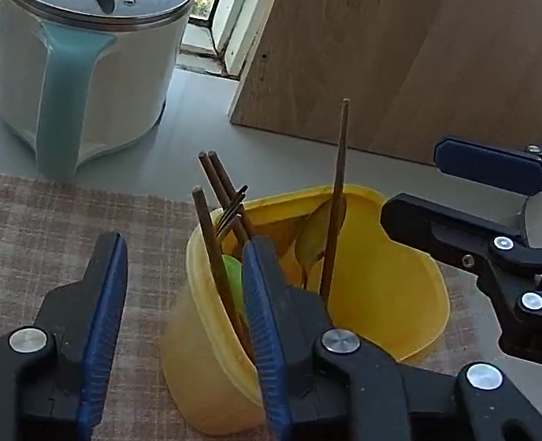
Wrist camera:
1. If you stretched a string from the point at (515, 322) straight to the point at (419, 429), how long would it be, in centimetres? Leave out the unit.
7.1
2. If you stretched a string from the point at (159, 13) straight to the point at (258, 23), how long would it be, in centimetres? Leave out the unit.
19.9
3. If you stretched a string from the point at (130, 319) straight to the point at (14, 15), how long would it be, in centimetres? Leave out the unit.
23.9
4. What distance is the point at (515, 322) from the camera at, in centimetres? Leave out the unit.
12.8
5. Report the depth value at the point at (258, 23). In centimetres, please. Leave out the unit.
49.6
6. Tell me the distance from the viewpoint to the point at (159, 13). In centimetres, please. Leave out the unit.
32.0
